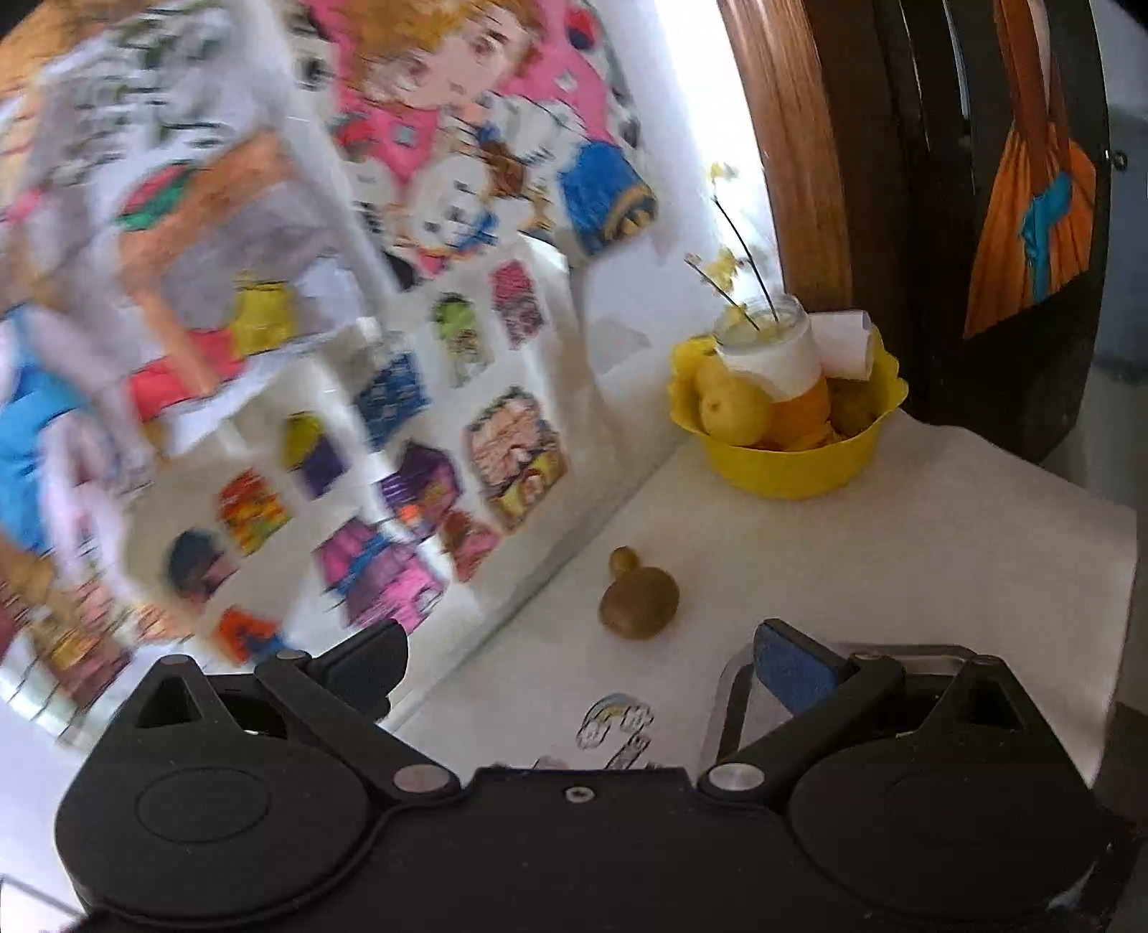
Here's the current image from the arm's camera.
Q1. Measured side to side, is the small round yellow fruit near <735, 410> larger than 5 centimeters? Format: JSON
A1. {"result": true}

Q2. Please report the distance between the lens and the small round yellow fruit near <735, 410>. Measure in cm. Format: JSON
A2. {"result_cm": 44.6}

